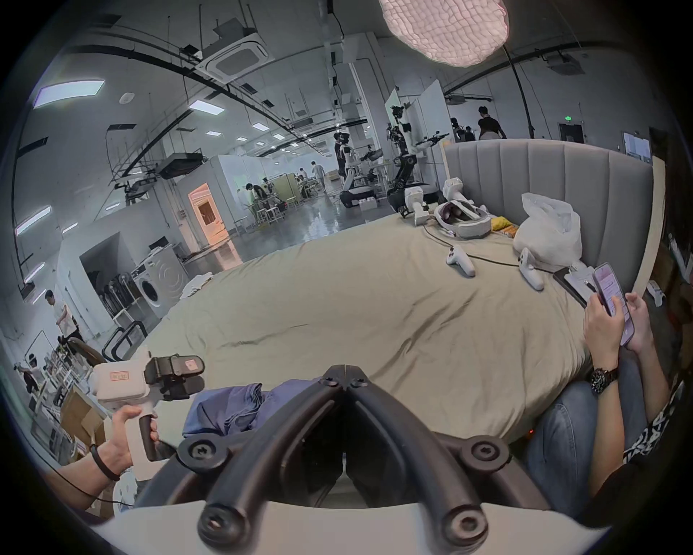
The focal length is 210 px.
Operator: How much distance separates the camera from the surface at 244,229?
Robot: Approximately 629.2 centimetres
Operator: Identify whichever of the surface at 417,226 and the surface at 393,346 lies farther from the camera.
Robot: The surface at 417,226
Operator: The surface at 252,279 and the surface at 393,346: distance?
Robot: Approximately 79.7 centimetres
Operator: The surface at 358,306 — depth?
Robot: Approximately 54.7 centimetres
Operator: what depth is the surface at 252,279 at
Robot: Approximately 94.6 centimetres
Operator: what is distance of the surface at 301,189 to the camera
Robot: Approximately 657.8 centimetres
Operator: So how far is the surface at 301,189 from the surface at 244,229?
Robot: Approximately 237.9 centimetres
Operator: how far apart the surface at 417,226 and the surface at 265,170
Robot: Approximately 730.6 centimetres
